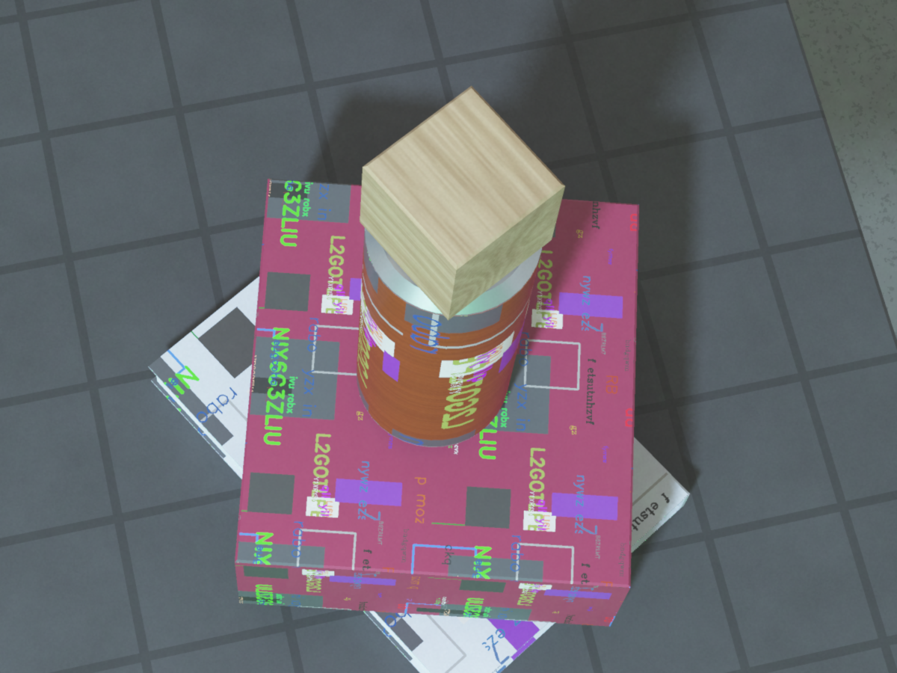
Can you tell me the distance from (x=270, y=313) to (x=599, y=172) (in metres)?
0.174

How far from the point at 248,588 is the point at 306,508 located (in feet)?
0.146

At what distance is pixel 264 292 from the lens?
0.807 metres

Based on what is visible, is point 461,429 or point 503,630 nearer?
point 461,429

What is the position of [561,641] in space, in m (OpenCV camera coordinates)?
(0.042, 0.113, 0.845)

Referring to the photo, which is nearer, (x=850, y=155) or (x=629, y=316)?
(x=629, y=316)

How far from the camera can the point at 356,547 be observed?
2.548 feet

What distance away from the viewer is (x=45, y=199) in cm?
89.6

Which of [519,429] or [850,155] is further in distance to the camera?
[850,155]

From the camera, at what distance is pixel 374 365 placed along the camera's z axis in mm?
741

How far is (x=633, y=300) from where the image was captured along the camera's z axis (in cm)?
81.4

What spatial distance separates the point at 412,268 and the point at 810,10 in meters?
1.421

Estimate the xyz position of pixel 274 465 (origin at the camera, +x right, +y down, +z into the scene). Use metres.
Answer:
(-0.060, 0.044, 0.785)

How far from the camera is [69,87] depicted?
0.913m

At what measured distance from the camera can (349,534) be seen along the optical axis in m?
0.778

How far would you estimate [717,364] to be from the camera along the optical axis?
88.8 centimetres

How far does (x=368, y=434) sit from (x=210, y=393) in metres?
0.089
